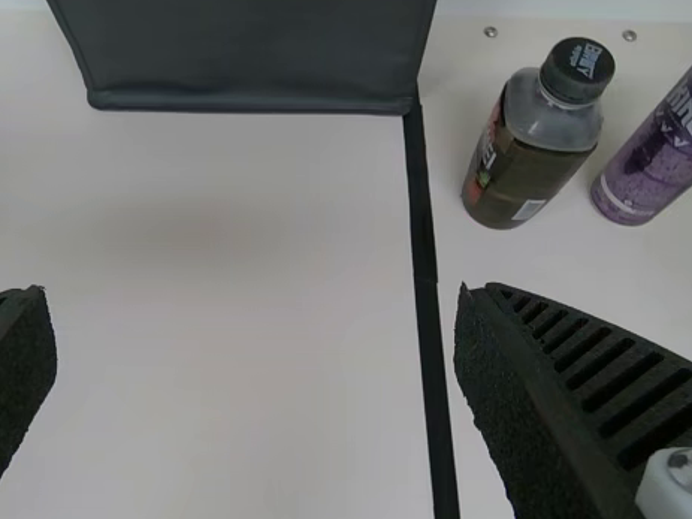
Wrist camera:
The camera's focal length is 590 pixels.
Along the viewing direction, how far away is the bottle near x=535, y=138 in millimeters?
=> 398mm
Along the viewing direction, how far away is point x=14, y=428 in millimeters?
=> 92mm
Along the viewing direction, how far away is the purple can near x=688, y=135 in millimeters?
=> 417mm
